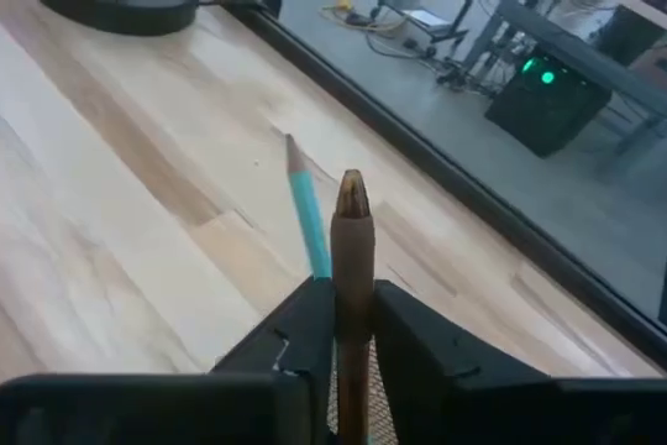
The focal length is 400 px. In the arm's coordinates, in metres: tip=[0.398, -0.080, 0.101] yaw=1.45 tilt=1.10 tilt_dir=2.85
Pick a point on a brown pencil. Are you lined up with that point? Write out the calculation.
Brown pencil: pixel (350, 235)
Going straight down, the gripper lands at: (354, 292)
Gap right in the image ~ -0.010 m
Gap up in the image ~ 0.002 m
Image right, in the arm's axes = (cos(yaw), sin(yaw)) = (cos(1.45), sin(1.45)) = (0.121, 0.993)
Image up, in the arm's axes = (-sin(yaw), cos(yaw)) = (-0.993, 0.121)
Move = gap right * image right + gap up * image up = -0.010 * (0.121, 0.993) + 0.002 * (-0.993, 0.121) = (-0.003, -0.010) m
New position = tip + move = (0.398, -0.080) + (-0.003, -0.010) = (0.395, -0.090) m
Distance to move = sqrt((-0.003)**2 + (-0.010)**2) = 0.010 m
Lined up (within 0.02 m)? 0.010 < 0.02, so yes
